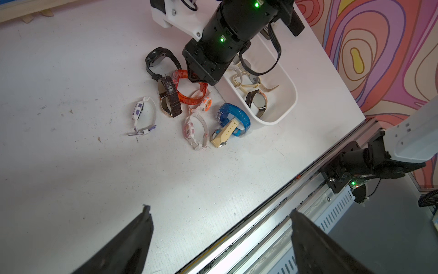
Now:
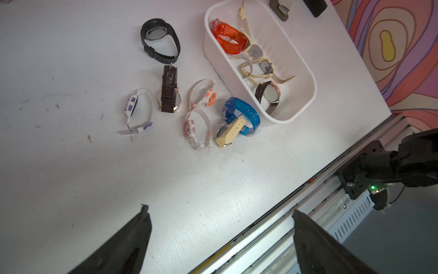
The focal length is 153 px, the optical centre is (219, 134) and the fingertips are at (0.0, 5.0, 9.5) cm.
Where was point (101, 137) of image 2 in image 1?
[110, 139]
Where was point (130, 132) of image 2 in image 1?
[136, 134]
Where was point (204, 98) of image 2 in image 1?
[202, 104]
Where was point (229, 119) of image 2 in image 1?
[223, 122]
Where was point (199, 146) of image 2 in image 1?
[198, 145]
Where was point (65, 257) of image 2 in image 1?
[77, 248]
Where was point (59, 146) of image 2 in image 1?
[72, 146]
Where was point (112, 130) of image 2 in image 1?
[120, 133]
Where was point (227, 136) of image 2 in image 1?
[222, 136]
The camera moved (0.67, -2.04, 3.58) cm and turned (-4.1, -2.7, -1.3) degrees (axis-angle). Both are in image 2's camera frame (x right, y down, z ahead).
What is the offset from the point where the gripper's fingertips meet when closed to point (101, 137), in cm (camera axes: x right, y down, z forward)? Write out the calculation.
Same point in image 1: (110, 139)
Lens distortion: small
Without the rotation = (110, 139) rotated by (4.1, 2.7, 1.3) degrees = (120, 126)
Disparity in x = 120 - 101 = 19 px
Pixels from centre = 120 - 219 = -99 px
Depth = (focal length · move right - pixels from centre · move ahead) / disparity = (153 · 0.67 - (-99) · 3.58) / 19 = (102.51 - (-354.42)) / 19 = 456.93 / 19 = 24.0 cm
Right of the camera = (x - centre x) · depth / focal length = (101 - 219) · 24.0 / 153 = -18.5 cm
Down from the camera = (y - centre y) · depth / focal length = (137 - 134) · 24.0 / 153 = 0.5 cm
Offset = (right, down, depth) - fingertips = (-18.5, 0.5, 24.0) - (0.0, 5.0, 9.5) = (-18.5, -4.5, 14.5) cm
Between the fingers? no
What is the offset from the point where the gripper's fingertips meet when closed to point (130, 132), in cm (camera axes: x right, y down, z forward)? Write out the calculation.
Same point in image 1: (136, 134)
Lens distortion: small
Without the rotation = (136, 134) rotated by (4.1, 2.7, 1.3) degrees = (145, 121)
Disparity in x = 145 - 130 = 15 px
Pixels from centre = 145 - 219 = -74 px
Depth = (focal length · move right - pixels from centre · move ahead) / disparity = (153 · 0.67 - (-74) · 3.58) / 15 = (102.51 - (-264.92)) / 15 = 367.43 / 15 = 24.5 cm
Right of the camera = (x - centre x) · depth / focal length = (130 - 219) · 24.5 / 153 = -14.3 cm
Down from the camera = (y - centre y) · depth / focal length = (132 - 134) · 24.5 / 153 = -0.3 cm
Offset = (right, down, depth) - fingertips = (-14.3, -0.3, 24.5) - (0.0, 5.0, 9.5) = (-14.3, -5.3, 15.0) cm
Between the fingers? no
